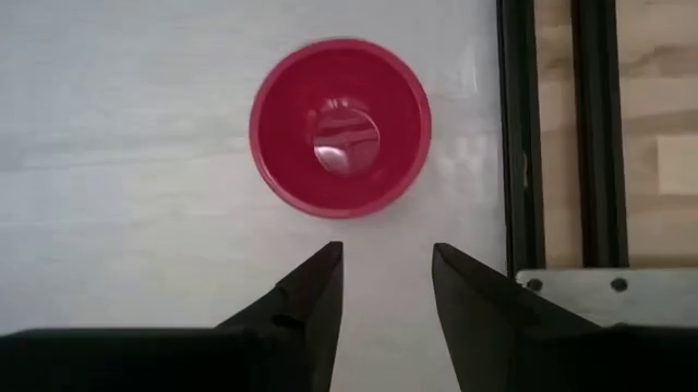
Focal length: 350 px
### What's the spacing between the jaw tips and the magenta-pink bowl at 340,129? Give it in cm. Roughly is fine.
Looks like 19 centimeters.

